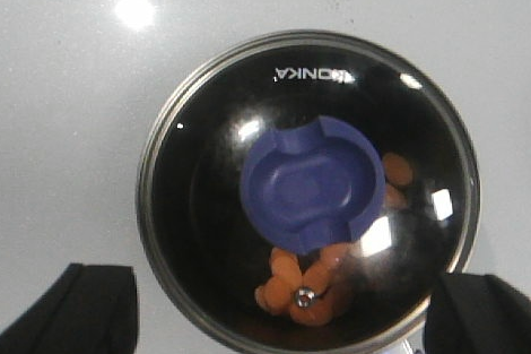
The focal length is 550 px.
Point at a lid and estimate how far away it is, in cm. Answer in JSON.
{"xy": [310, 183], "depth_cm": 23.9}
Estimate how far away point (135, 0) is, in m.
0.387
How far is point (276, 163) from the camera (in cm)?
23.9
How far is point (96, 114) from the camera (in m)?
0.379
